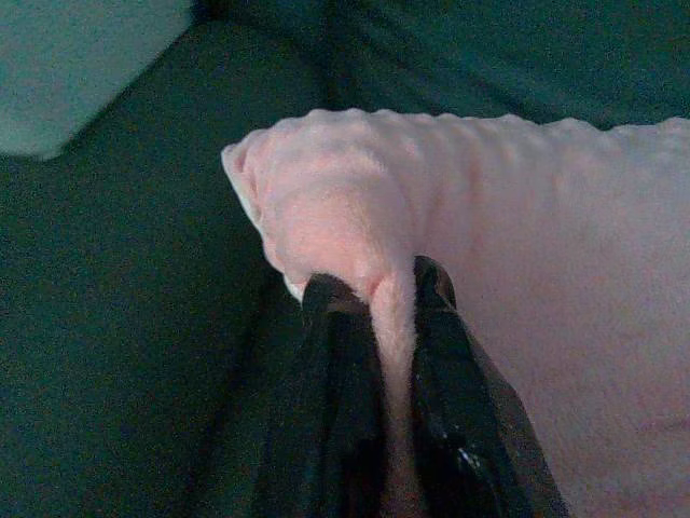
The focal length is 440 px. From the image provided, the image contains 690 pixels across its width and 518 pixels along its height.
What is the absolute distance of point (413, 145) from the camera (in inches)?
4.94

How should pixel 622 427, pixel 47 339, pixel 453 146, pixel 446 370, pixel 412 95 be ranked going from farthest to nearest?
pixel 412 95
pixel 47 339
pixel 453 146
pixel 622 427
pixel 446 370

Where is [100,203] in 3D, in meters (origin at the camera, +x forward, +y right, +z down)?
(0.311, -0.177, -0.039)

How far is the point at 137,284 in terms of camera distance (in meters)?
0.296

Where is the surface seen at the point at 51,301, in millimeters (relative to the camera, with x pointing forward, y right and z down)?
(263, -179, 26)

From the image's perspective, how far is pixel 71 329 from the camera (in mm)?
261

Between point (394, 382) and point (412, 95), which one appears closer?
point (394, 382)

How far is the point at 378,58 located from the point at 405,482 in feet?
1.506

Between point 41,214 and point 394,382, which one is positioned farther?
point 41,214

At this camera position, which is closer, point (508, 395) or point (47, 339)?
point (508, 395)

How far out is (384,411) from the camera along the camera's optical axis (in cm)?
6.3

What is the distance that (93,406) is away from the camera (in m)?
0.254

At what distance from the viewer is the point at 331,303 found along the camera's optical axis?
0.074m

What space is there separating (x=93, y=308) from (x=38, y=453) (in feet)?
0.275

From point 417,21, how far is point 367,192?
1.317 ft

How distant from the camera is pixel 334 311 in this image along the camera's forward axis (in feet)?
0.233

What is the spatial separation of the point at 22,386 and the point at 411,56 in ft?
1.380

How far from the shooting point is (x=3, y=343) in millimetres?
242

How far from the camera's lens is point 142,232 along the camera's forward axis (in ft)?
1.028

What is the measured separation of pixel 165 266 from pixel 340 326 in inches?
10.98

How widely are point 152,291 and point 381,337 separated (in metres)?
0.271

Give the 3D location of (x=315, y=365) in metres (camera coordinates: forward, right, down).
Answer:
(0.064, -0.005, 0.016)

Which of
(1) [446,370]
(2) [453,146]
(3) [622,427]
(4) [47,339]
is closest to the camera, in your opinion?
(1) [446,370]
